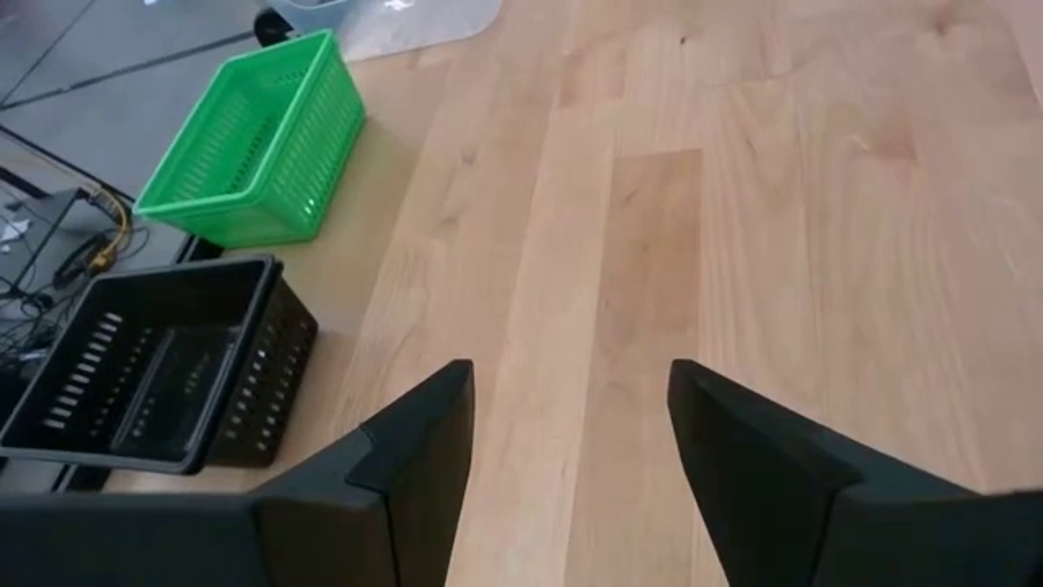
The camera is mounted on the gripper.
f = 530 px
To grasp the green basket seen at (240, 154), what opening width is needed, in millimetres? Best guess: 118 millimetres.
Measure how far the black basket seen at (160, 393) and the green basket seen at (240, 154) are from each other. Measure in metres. That's roughly 0.190 metres.
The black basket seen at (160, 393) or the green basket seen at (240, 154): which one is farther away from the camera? The green basket, by depth.
